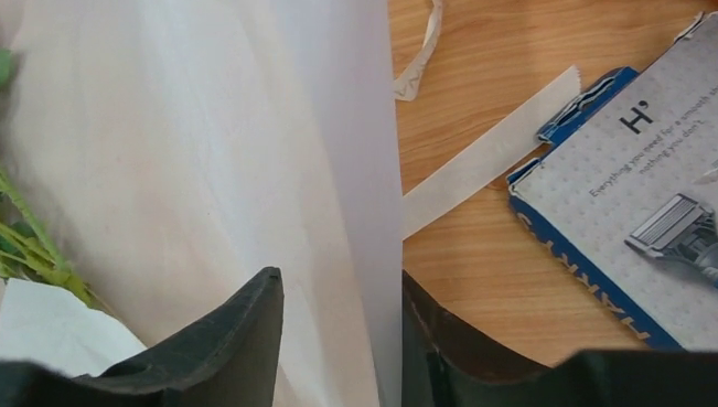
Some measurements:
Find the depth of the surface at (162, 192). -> 31.2 centimetres
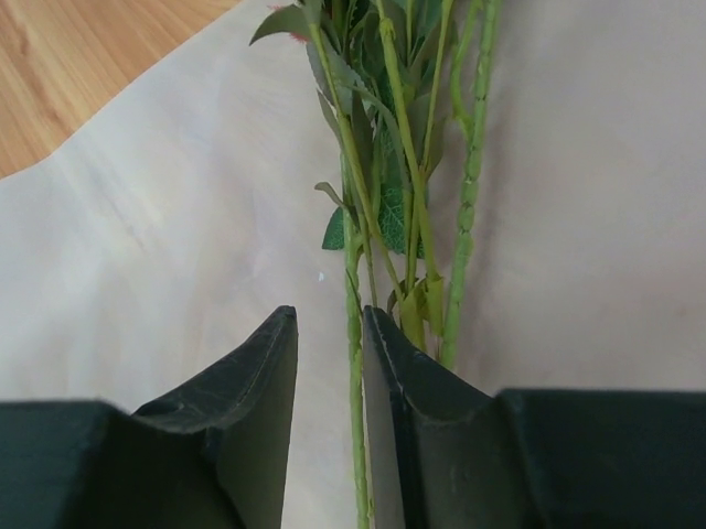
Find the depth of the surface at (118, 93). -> 24.9 centimetres
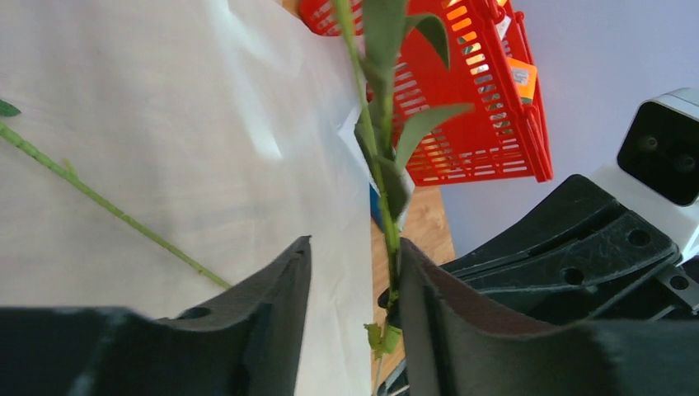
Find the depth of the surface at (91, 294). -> 23.6 centimetres
